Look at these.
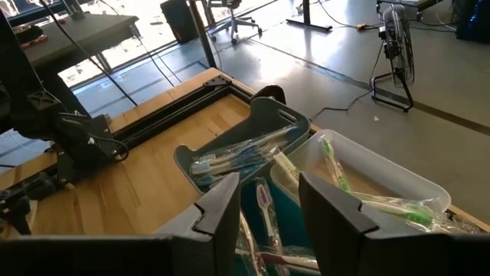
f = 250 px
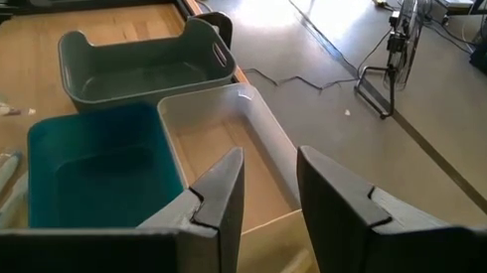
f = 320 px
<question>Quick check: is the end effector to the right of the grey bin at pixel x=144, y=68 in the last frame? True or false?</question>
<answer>true</answer>
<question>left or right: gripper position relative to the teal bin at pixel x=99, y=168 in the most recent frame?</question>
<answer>right</answer>
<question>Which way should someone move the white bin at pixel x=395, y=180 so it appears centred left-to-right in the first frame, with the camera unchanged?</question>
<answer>left</answer>
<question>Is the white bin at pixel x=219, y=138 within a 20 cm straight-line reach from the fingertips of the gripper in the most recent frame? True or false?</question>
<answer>false</answer>
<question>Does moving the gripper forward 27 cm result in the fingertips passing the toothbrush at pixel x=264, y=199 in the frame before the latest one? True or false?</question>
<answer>true</answer>
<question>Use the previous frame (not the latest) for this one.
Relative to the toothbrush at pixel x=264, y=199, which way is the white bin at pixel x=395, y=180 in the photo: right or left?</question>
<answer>right</answer>
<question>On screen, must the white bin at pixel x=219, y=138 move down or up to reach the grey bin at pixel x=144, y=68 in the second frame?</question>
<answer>up</answer>
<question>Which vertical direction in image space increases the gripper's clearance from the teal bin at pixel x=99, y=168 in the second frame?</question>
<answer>up</answer>
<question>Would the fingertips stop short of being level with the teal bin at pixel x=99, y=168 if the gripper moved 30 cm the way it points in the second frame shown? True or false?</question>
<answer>false</answer>
